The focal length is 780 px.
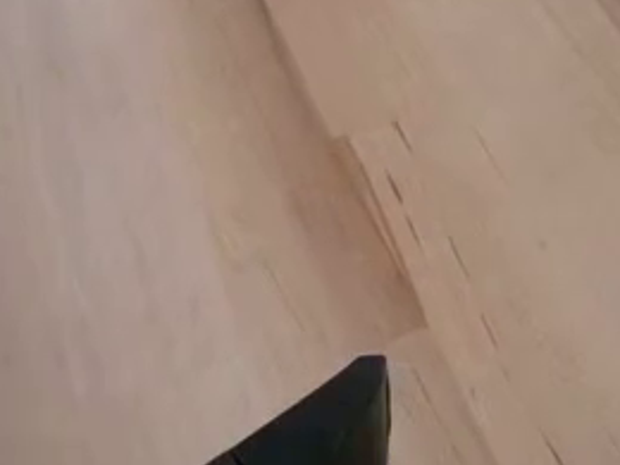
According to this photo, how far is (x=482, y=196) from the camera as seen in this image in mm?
233

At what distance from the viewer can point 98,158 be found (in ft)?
0.832

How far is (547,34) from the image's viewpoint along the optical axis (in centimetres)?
27.0

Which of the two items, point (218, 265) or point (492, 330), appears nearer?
point (492, 330)

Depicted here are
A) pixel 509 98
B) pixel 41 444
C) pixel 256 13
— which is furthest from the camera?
pixel 256 13

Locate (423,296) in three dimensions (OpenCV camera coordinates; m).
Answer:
(0.032, 0.018, 0.215)

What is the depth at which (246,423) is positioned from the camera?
0.200 meters

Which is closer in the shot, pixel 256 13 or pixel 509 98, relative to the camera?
pixel 509 98

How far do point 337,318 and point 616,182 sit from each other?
0.098 meters

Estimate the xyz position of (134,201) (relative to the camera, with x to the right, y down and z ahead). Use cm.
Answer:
(-5.0, -0.9, 24.3)

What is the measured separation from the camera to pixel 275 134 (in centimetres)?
25.3

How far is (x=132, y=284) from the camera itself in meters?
0.227

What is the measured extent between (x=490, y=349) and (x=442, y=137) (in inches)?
2.98

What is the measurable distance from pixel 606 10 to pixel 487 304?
135mm

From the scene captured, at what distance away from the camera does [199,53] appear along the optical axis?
0.908 feet

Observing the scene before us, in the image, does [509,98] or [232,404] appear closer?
[232,404]

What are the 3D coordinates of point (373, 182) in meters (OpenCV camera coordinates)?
(0.020, -0.015, 0.239)

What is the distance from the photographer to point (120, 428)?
0.667ft

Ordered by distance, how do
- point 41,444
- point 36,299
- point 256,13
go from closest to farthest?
point 41,444 < point 36,299 < point 256,13

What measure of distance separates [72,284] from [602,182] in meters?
0.157

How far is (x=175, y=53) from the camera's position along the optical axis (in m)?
0.278

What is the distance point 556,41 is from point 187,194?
0.453 ft

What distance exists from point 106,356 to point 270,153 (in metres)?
0.077
